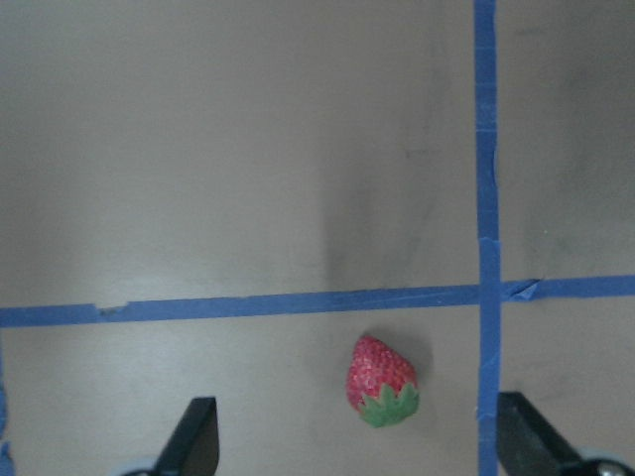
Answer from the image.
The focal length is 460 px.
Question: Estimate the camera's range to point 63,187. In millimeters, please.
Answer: The depth is 199 millimeters.

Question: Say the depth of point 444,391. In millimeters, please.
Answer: 212 millimeters.

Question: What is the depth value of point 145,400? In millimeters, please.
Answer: About 213 millimeters.

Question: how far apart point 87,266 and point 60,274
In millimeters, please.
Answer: Roughly 13 millimeters.

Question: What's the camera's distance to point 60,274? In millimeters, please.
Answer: 204 millimeters, roughly.

